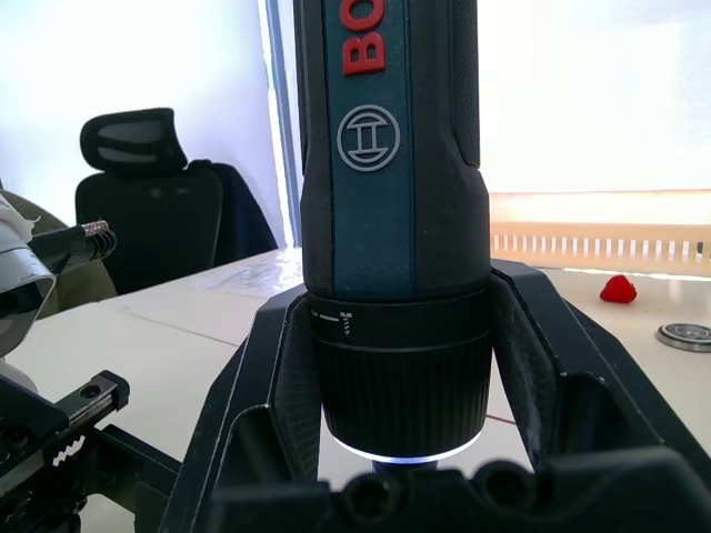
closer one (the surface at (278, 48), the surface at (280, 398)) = surface at (280, 398)
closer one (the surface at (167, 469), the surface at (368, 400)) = surface at (368, 400)
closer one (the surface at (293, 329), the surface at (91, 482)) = surface at (293, 329)
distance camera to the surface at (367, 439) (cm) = 9
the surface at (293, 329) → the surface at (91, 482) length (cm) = 12
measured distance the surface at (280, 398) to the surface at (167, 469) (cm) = 11
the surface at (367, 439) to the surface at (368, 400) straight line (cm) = 1
